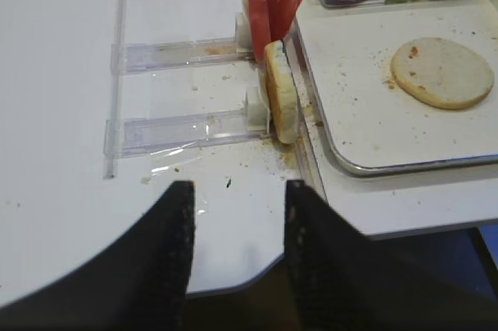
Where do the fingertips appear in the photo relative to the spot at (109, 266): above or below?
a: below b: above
b: above
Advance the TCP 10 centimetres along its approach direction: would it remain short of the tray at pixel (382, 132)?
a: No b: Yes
b: Yes
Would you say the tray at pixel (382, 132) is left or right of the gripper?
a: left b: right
b: right
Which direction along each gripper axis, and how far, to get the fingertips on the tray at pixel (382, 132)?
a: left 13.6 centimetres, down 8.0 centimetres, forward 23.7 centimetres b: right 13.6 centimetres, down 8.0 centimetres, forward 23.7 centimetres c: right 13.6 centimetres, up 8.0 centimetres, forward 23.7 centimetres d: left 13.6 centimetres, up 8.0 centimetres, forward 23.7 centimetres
b: right 13.6 centimetres, down 8.0 centimetres, forward 23.7 centimetres
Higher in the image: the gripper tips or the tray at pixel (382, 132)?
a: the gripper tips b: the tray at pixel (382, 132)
b: the tray at pixel (382, 132)
